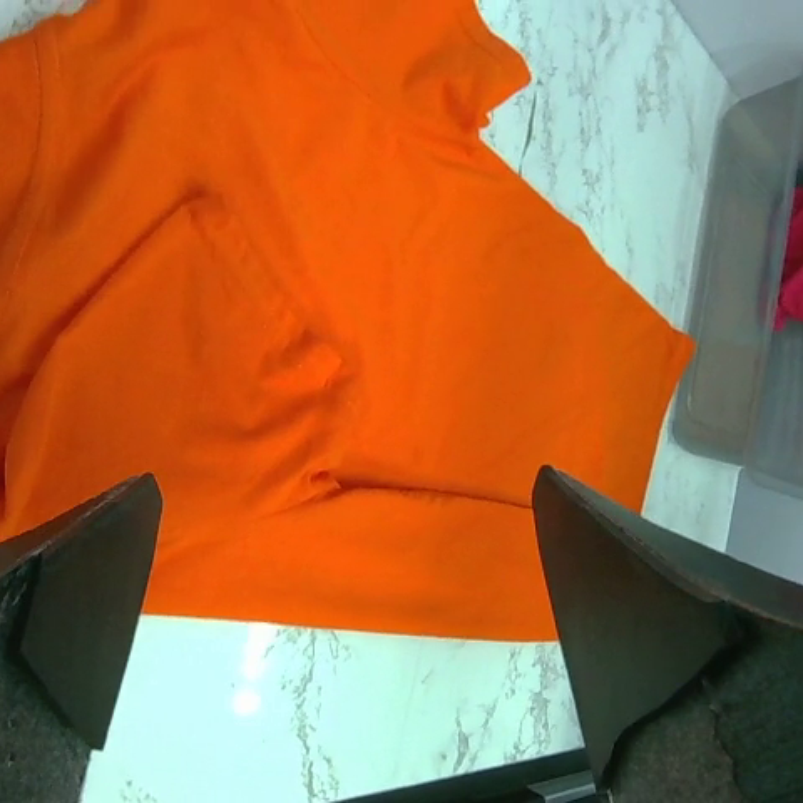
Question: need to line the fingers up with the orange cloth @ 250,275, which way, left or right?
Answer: Hmm, left.

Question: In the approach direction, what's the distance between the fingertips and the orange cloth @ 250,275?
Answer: That'd be 18.8 cm.

